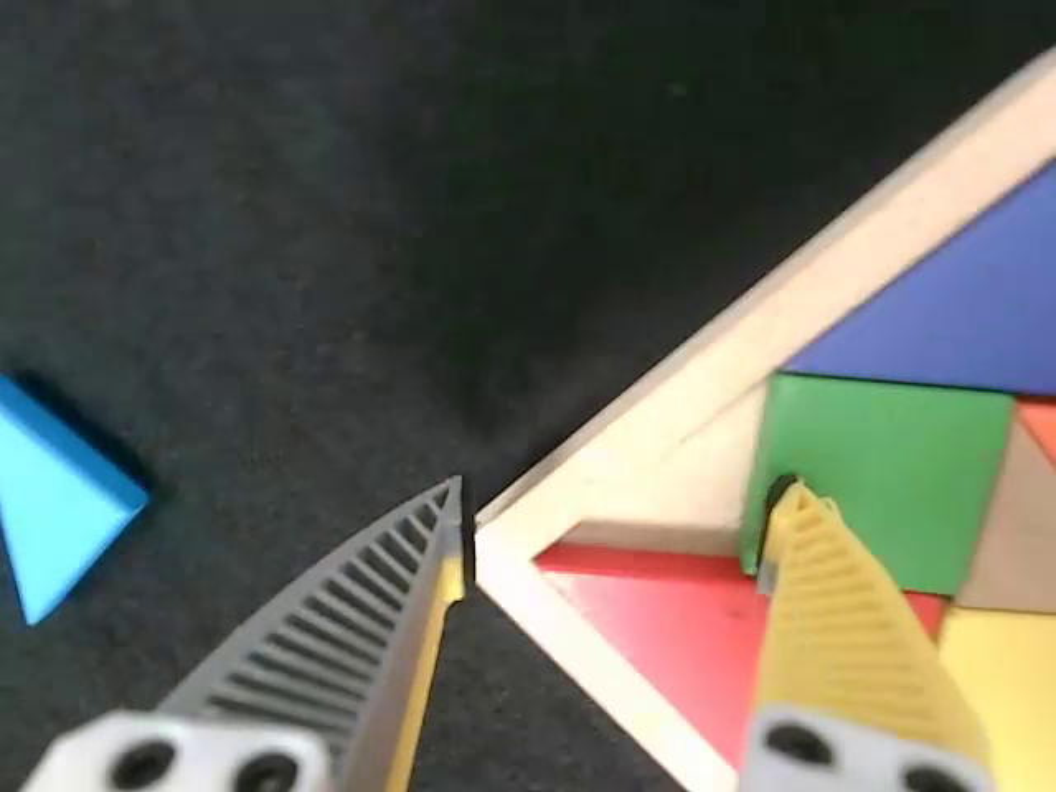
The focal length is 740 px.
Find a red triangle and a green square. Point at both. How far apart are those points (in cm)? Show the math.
Red triangle: pixel (662, 611), depth: about 14.2 cm
Green square: pixel (891, 469), depth: about 13.2 cm
Difference in the image plane: about 4.8 cm
Depth difference = 14.2 - 13.2 = 1.0 cm
Distance = sqrt(difference in the image plane^2 + depth difference^2) = sqrt(4.8^2 + 1.0^2) = 4.9 cm
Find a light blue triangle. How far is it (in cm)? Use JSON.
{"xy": [60, 494], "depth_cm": 14.3}
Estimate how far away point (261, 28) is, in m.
0.128
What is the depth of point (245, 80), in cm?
13.1
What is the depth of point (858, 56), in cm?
12.2
